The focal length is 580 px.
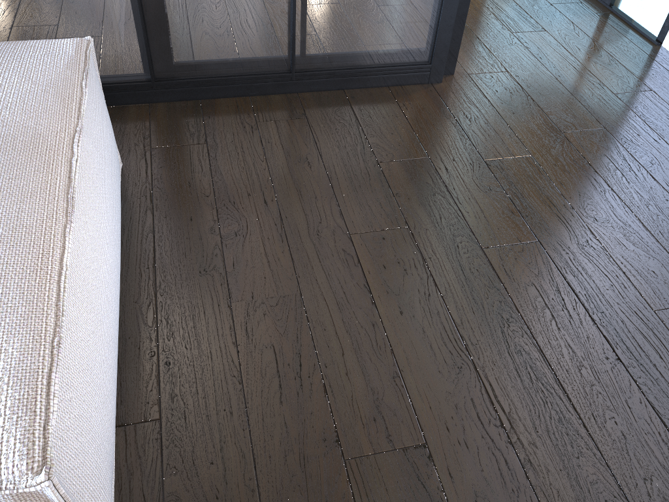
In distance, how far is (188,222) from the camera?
4.53 ft

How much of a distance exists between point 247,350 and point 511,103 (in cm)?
123

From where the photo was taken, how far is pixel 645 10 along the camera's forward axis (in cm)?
231

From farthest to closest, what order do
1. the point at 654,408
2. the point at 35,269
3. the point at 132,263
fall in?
the point at 132,263, the point at 654,408, the point at 35,269

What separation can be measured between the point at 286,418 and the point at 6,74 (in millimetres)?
831

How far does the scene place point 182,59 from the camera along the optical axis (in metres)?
1.67

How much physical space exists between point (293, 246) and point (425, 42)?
89 cm

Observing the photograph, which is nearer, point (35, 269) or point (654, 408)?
point (35, 269)

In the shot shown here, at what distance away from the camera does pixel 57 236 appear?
0.84 m

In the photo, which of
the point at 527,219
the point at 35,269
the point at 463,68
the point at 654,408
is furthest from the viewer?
the point at 463,68

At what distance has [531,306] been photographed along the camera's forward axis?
1.26 m

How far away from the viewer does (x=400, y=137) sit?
5.53 feet

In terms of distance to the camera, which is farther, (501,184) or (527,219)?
(501,184)

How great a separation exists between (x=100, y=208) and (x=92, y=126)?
0.66 feet

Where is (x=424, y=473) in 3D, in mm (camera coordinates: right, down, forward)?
(154, 371, 983)

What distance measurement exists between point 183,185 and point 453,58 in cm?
102

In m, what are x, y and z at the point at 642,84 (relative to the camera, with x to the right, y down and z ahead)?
(1.06, -0.59, 2.00)

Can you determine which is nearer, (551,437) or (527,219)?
(551,437)

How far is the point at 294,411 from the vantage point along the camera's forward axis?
105 cm

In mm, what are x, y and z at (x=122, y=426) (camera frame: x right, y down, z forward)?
(-371, 300, 1013)

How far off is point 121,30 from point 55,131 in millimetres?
703

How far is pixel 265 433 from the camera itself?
1.02 meters

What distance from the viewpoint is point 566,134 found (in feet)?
5.74
